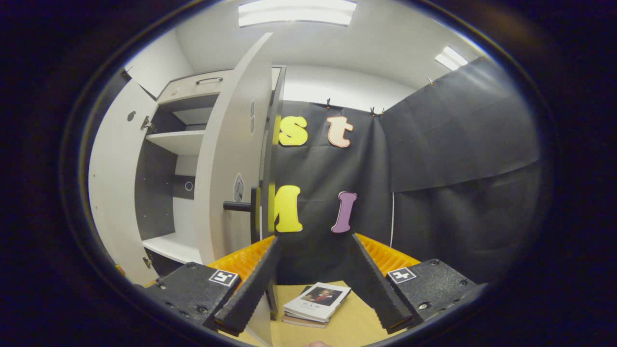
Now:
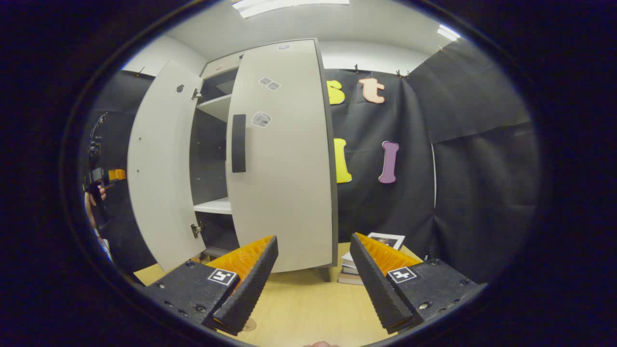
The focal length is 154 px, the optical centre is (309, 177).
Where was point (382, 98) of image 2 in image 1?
[348, 141]
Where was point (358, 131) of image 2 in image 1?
[315, 178]
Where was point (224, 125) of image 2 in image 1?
[174, 158]
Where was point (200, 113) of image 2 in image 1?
[149, 145]
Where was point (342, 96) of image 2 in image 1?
[304, 137]
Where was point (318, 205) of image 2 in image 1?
hidden
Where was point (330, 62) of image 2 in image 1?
[303, 94]
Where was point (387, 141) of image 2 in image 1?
[345, 192]
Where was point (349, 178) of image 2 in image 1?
[299, 228]
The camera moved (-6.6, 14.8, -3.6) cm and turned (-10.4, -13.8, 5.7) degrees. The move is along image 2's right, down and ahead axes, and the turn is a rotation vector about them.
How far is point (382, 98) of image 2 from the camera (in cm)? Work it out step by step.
In image 1: (348, 141)
Lens distortion: too large to triangulate
Depth by eye ≈ 82.6 cm
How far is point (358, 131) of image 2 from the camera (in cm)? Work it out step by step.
In image 1: (315, 178)
Lens distortion: too large to triangulate
Depth by eye ≈ 82.6 cm
